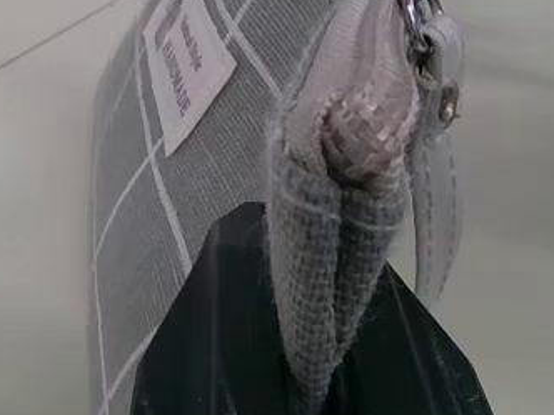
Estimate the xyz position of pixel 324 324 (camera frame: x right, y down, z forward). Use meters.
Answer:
(0.004, 0.011, 0.062)

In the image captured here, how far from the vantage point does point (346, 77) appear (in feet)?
0.214

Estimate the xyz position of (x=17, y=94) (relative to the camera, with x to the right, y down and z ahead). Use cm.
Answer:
(-10.7, -4.7, 26.2)

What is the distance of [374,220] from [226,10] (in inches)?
3.66

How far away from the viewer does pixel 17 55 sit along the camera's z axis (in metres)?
0.287

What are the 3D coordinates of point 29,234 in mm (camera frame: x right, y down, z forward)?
(-77, 8, 200)

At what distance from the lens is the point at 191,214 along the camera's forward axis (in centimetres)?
13.2

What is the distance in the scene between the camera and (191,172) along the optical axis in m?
0.136

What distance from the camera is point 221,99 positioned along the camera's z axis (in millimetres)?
134

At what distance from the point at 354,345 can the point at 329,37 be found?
1.45 inches

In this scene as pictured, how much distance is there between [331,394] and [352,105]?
0.088 ft

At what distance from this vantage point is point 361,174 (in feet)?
0.198

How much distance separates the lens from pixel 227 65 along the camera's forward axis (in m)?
0.135

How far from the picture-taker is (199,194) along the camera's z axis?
132 mm

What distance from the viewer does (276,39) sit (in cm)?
12.3
